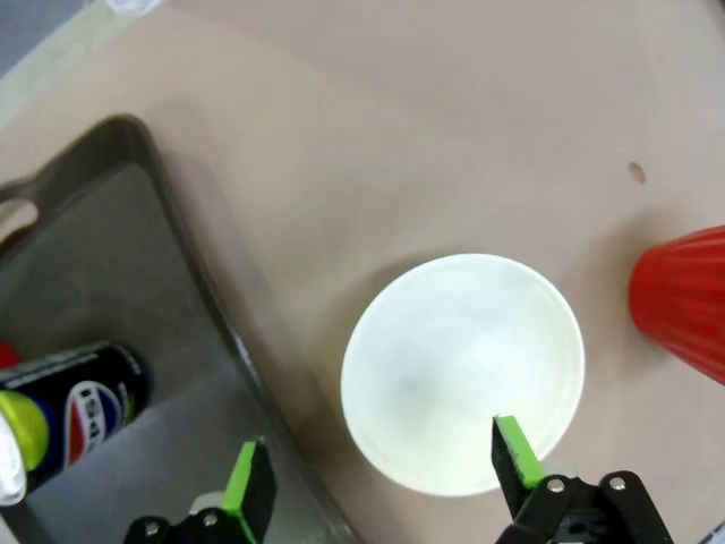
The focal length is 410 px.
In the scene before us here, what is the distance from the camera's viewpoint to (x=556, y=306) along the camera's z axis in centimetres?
16.9

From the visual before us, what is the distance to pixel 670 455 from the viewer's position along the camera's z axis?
22.6 cm

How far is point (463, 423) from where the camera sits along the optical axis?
209 mm

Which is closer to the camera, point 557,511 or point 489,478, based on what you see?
point 557,511

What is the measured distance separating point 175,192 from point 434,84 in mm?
158

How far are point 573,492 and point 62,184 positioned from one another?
28.4cm

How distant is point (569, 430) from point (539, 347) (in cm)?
9.4

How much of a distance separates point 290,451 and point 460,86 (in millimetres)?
227

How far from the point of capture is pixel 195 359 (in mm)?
214

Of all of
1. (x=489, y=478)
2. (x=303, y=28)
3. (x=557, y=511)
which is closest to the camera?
(x=557, y=511)

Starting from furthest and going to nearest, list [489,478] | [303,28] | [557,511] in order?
[303,28] > [489,478] > [557,511]

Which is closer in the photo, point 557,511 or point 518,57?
point 557,511

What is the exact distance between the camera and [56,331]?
21.2 cm

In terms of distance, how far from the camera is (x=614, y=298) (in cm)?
21.9

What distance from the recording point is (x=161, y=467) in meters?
0.22

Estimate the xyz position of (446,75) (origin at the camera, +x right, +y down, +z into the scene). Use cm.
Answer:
(4.8, -11.5, 21.1)

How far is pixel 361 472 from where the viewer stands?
0.22m

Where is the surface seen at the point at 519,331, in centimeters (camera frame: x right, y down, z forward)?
(7.3, 2.5, 18.0)

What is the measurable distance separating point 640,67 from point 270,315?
0.29m

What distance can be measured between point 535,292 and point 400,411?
8.6cm

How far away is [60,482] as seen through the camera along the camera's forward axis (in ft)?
0.71

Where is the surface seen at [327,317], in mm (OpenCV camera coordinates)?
(-18, 21, 217)

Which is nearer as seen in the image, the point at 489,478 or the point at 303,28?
the point at 489,478
